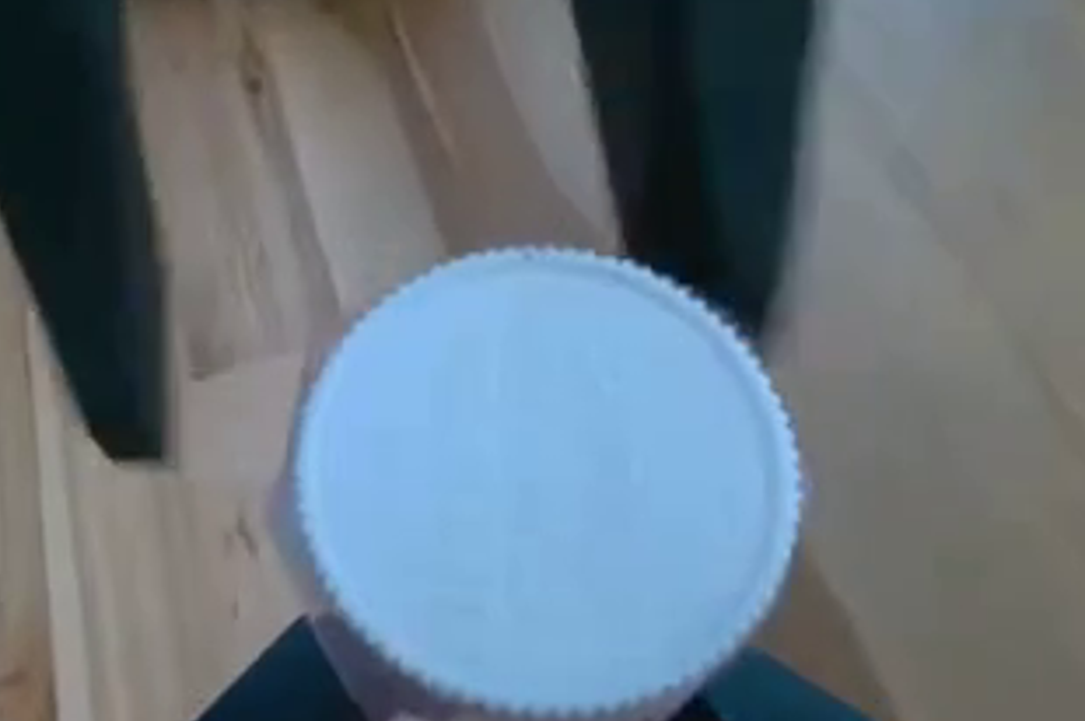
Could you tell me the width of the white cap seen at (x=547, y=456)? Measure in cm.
3

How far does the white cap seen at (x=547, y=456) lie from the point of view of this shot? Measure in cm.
6

